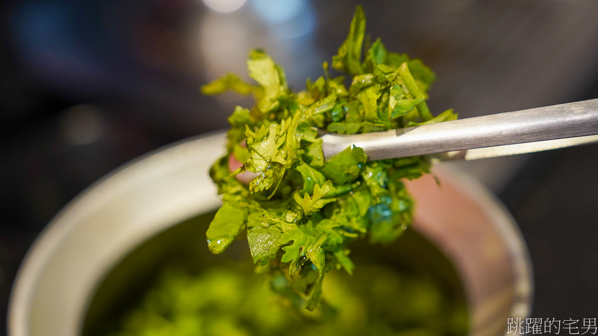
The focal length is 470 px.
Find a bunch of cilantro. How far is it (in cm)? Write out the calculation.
Position in the image: (298, 171)
Endpoints: (262, 269), (381, 42)
Apparent size = √((381 - 262)² + (269 - 42)²) = 256 px
True size ≈ 8.3 cm
Depth = focal length · true size / apparent size = 470 · 8.3 / 256 = 15.2 cm
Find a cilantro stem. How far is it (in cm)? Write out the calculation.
Position in the image: (415, 92)
Endpoints: (401, 64), (429, 119)
Apparent size = √((429 - 401)² + (119 - 64)²) = 62 px
True size ≈ 1.9 cm
Depth = focal length · true size / apparent size = 470 · 1.9 / 62 = 14.4 cm
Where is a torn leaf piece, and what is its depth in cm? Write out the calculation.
Position in the image: (225, 226)
Endpoints: (210, 250), (239, 205)
Apparent size = √((239 - 210)² + (250 - 205)²) = 54 px
True size ≈ 1.7 cm
Depth = focal length · true size / apparent size = 470 · 1.7 / 54 = 14.8 cm
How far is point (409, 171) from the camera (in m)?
0.158
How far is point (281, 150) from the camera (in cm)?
13.9
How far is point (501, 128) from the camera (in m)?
0.134
